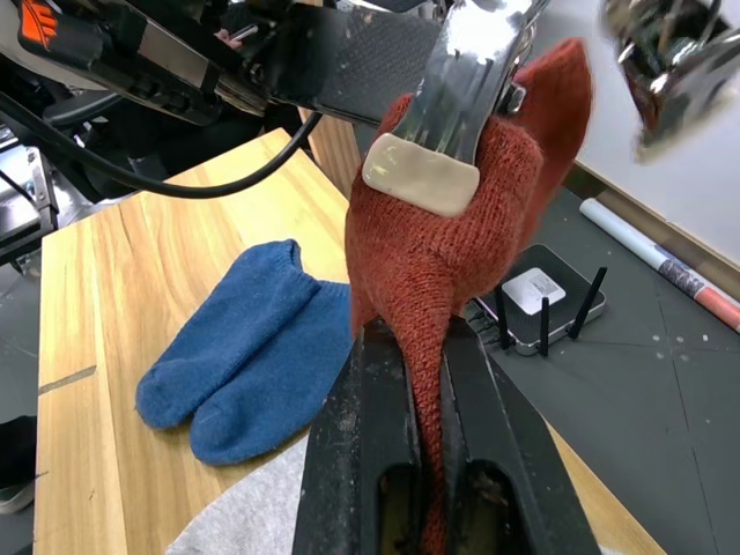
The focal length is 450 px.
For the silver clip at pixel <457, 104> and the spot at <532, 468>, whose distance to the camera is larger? the silver clip at pixel <457, 104>
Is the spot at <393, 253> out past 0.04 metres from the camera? yes
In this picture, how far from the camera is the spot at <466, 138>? about 0.087 metres
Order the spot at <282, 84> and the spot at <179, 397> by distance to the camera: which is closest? the spot at <282, 84>
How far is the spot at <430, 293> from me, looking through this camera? about 0.079 metres
